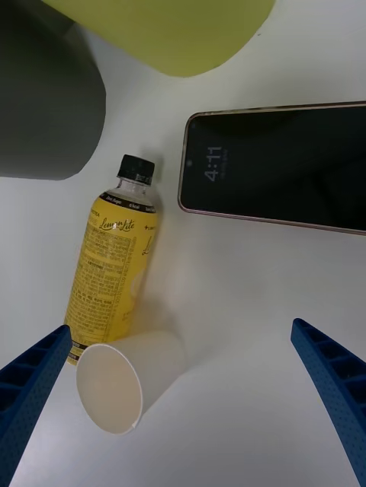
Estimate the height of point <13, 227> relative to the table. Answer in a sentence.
Its height is 0.000 m.
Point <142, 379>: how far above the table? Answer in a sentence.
It's 0.080 m up.
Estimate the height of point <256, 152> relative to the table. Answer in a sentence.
It's 0.039 m up.
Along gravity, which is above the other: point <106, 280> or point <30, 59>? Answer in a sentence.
It's point <30, 59>.
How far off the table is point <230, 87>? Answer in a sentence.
It's 0.000 m up.
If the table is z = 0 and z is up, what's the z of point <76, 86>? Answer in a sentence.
It's 0.043 m up.
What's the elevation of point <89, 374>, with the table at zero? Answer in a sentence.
Its height is 0.076 m.
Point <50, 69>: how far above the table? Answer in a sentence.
It's 0.075 m up.
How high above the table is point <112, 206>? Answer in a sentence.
Its height is 0.060 m.
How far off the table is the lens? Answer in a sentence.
It's 0.251 m up.
